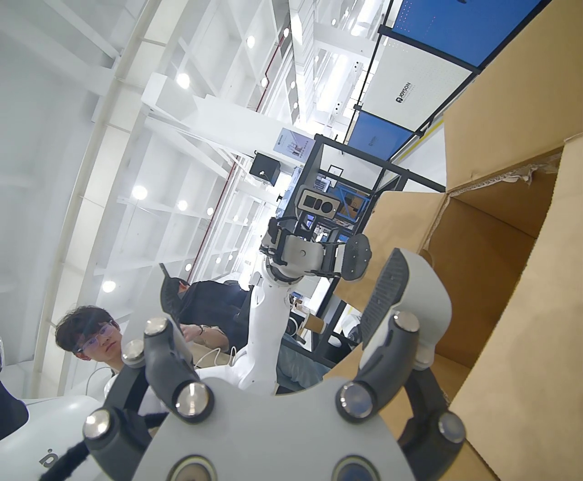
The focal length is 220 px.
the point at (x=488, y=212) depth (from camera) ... 29.6 cm
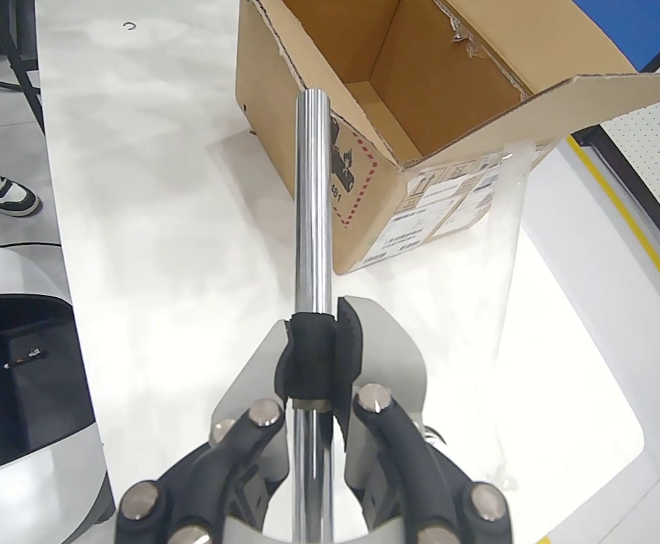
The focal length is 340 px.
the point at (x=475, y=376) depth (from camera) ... 36.9 cm
